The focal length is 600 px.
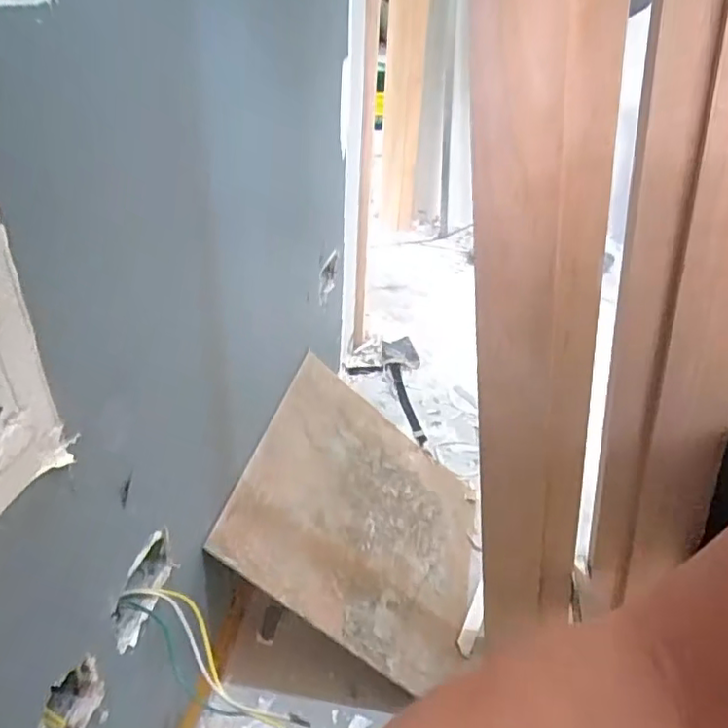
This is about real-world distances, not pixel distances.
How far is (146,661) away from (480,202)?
0.675m

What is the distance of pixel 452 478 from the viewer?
3.844ft

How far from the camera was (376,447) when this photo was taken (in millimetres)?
1052

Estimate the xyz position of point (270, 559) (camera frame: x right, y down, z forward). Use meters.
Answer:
(-0.121, 0.252, 0.778)

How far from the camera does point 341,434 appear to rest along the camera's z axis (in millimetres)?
1025

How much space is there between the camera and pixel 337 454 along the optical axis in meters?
0.992

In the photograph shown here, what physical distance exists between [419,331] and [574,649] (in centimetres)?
148.7

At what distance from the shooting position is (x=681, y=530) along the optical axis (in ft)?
2.453

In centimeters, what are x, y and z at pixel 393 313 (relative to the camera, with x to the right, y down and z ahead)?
(8.7, -14.7, 176.9)

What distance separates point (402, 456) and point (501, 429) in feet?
1.336

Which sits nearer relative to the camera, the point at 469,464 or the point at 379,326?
the point at 469,464

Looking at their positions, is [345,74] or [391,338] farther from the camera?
[391,338]

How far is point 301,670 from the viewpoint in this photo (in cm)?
93.3

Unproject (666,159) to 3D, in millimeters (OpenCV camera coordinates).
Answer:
(253, -171, 503)

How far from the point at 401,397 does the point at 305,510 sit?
0.651 meters

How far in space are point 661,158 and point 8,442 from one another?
53.0cm

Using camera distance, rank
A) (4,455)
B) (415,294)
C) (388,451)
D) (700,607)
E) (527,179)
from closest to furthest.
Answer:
(700,607) → (4,455) → (527,179) → (388,451) → (415,294)

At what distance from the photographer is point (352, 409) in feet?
3.565

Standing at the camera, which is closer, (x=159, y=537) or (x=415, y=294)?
(x=159, y=537)

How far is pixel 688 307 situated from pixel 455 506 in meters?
0.657

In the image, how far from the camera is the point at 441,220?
240.6cm

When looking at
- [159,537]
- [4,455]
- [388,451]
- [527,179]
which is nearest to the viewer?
[4,455]

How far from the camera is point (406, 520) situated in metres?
1.018
